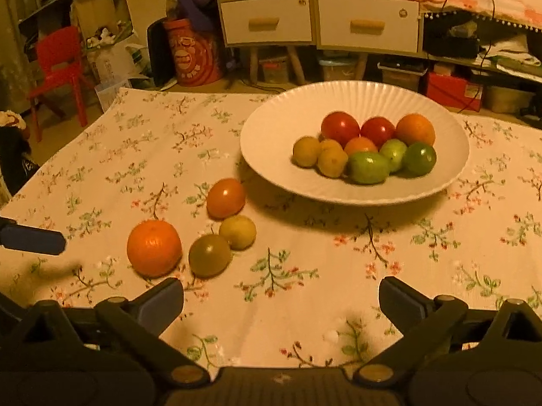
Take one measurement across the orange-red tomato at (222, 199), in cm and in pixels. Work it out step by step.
True size: about 3.4 cm
Edge pixels: (206, 206), (244, 190)
Size in pixels = sqrt((244 - 206)^2 + (206 - 190)^2) = 41 px
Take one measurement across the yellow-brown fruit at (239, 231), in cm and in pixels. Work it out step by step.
True size: about 2.6 cm
Edge pixels: (227, 218), (251, 245)
Size in pixels = sqrt((251 - 227)^2 + (245 - 218)^2) = 36 px
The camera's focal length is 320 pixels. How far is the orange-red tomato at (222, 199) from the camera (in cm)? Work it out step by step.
Depth = focal length * true size / size in pixels = 320 * 3.4 / 41 = 26.5 cm
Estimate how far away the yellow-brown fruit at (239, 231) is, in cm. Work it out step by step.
Depth = focal length * true size / size in pixels = 320 * 2.6 / 36 = 23.1 cm
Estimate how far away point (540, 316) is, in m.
0.15
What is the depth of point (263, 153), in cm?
27.3
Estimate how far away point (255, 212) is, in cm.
26.4
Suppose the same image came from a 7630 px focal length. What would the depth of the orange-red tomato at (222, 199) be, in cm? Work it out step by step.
Depth = focal length * true size / size in pixels = 7630 * 3.4 / 41 = 632.7 cm
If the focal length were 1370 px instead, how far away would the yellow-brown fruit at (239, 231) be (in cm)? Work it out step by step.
Depth = focal length * true size / size in pixels = 1370 * 2.6 / 36 = 98.9 cm
